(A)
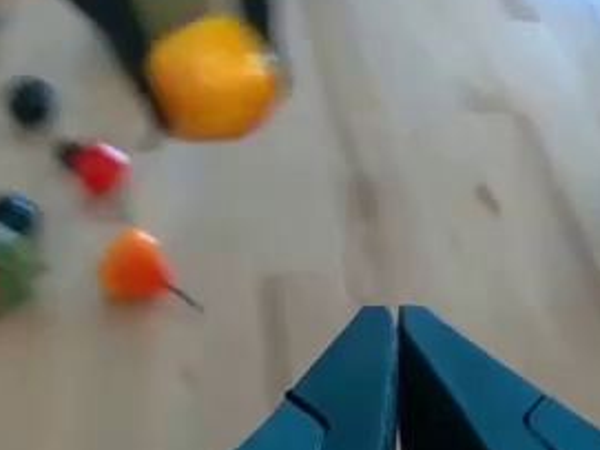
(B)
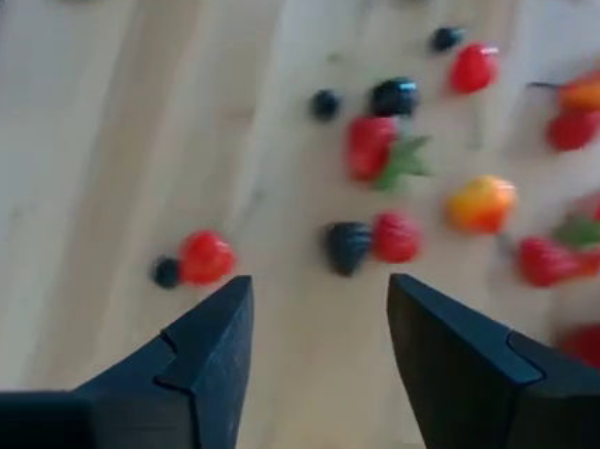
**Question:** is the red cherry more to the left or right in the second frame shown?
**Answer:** Right

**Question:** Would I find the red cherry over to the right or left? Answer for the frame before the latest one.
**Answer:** Left

